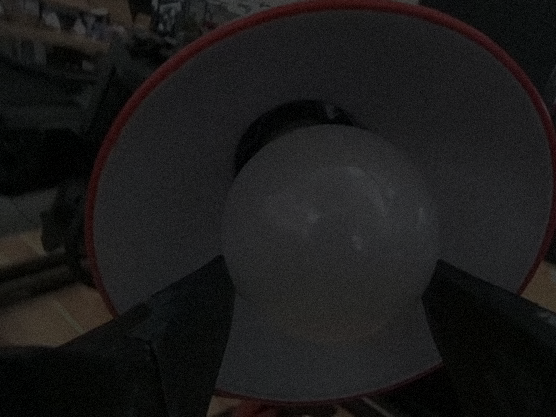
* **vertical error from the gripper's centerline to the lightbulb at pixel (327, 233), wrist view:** 0.02 meters up
